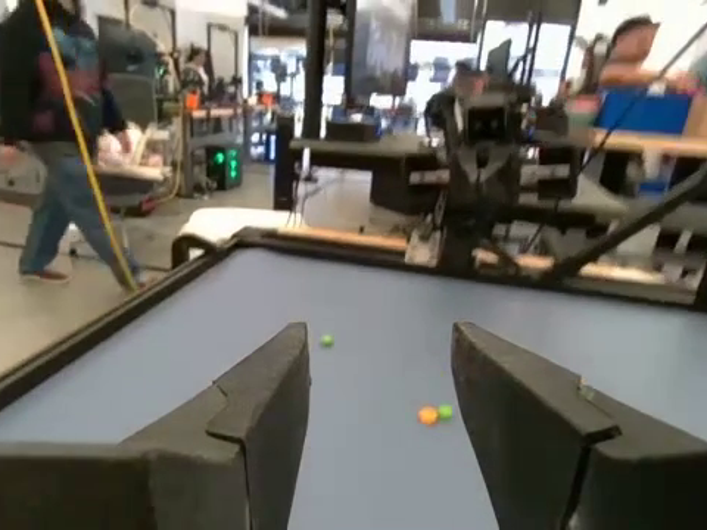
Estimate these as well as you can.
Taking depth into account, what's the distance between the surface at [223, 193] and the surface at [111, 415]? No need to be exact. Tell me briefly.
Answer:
~185 inches
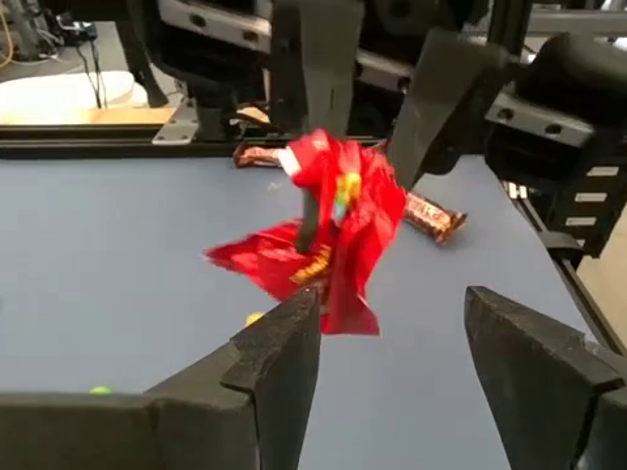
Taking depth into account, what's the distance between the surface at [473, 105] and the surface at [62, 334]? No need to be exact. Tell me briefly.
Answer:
~14 inches
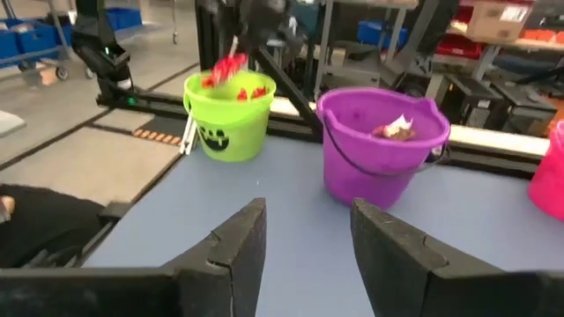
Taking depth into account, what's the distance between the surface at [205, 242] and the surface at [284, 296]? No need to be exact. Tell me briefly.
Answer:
~10 inches
